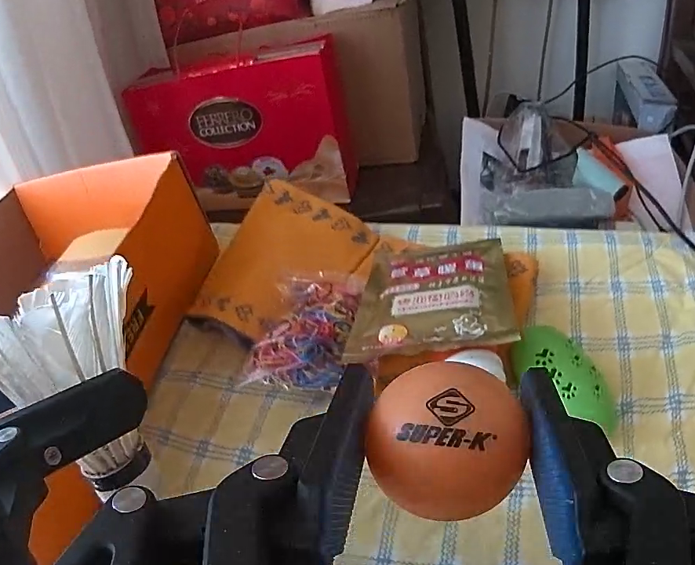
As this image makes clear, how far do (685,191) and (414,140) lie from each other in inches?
17.37

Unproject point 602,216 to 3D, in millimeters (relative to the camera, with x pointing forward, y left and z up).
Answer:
(517, -303, 78)

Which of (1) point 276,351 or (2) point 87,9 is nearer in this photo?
(1) point 276,351

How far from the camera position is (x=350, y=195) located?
725 mm

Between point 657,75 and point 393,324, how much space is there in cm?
93.0

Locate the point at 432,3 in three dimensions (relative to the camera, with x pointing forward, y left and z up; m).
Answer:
(0.825, -0.147, 0.547)

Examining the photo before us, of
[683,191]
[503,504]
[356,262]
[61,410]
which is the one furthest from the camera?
[683,191]

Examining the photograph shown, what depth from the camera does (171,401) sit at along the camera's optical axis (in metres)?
0.296

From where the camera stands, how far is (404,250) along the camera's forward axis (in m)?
0.341

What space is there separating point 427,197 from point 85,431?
0.643m

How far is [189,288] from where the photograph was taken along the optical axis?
1.142 ft

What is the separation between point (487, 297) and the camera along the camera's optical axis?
25.7 centimetres

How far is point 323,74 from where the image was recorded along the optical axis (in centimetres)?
58.0

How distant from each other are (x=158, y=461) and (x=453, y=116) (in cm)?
90.0

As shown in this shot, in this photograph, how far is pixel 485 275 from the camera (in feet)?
0.911

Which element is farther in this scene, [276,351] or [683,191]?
[683,191]

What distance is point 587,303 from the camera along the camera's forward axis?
11.08 inches

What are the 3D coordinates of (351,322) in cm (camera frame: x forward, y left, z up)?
(27.4, -0.2, -2.3)

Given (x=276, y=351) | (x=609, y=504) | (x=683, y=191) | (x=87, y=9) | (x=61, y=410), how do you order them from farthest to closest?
(x=683, y=191), (x=87, y=9), (x=276, y=351), (x=61, y=410), (x=609, y=504)

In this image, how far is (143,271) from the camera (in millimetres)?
287

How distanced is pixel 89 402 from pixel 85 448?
0.49 inches

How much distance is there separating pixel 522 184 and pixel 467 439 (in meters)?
0.544

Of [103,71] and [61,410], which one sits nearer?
[61,410]
